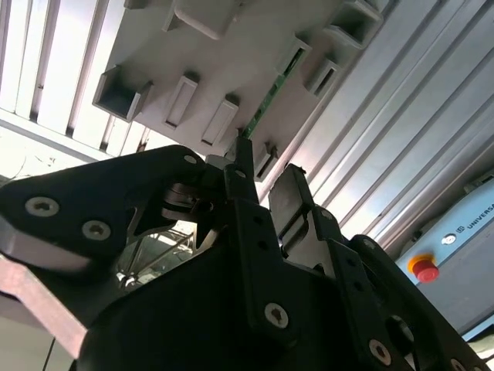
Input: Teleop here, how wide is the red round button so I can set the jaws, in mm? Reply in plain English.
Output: Around 26 mm across.
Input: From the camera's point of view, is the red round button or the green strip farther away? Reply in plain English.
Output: I think the red round button.
